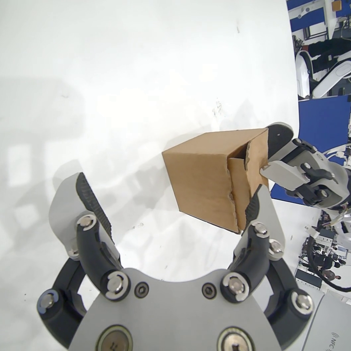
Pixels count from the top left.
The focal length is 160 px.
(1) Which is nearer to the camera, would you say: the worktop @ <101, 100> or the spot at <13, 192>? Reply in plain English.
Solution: Depth-wise, of the worktop @ <101, 100> and the spot at <13, 192>, the nearer is the spot at <13, 192>.
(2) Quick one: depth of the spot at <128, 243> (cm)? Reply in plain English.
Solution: The distance from the camera to the spot at <128, 243> is 16.2 cm.
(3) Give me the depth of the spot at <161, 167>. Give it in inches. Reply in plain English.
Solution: The camera is separated from the spot at <161, 167> by 7.0 in.
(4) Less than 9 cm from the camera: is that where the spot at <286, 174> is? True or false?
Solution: false
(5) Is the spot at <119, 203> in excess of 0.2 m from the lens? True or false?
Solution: false
